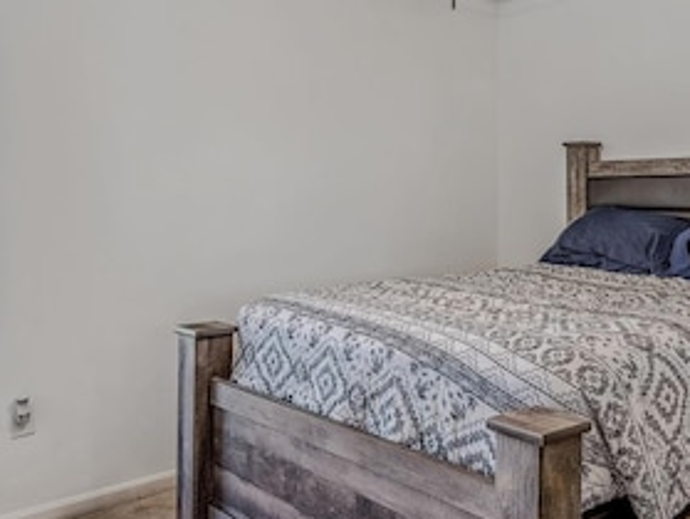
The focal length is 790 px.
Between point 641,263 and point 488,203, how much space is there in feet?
4.58

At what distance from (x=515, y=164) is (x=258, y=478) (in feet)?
9.22

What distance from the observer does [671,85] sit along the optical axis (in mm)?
3810

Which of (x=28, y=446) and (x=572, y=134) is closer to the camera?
(x=28, y=446)

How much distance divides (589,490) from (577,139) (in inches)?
116

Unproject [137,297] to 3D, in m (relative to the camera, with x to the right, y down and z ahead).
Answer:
(-0.83, 0.15, 3.48)

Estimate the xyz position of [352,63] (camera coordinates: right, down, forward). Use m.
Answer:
(0.05, -1.02, 4.04)

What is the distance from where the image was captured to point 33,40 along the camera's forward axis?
3153 millimetres

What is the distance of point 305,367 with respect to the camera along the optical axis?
95.3 inches

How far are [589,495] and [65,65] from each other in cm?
255

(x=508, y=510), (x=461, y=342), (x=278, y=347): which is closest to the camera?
(x=508, y=510)

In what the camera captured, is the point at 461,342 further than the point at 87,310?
No

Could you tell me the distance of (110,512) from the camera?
3.37 m

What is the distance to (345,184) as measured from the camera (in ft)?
13.4

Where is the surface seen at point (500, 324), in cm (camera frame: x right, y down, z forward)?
(46, 19, 224)

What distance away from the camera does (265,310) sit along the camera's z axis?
270cm

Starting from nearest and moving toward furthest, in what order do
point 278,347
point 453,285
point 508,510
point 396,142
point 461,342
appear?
point 508,510
point 461,342
point 278,347
point 453,285
point 396,142

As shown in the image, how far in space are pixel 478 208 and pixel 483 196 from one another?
0.09 metres

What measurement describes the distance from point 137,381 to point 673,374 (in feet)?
7.57

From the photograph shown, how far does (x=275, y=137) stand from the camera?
3808 mm

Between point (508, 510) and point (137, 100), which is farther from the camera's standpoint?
point (137, 100)

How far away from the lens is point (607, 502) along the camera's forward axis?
5.82 ft

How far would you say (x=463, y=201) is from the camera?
4630mm
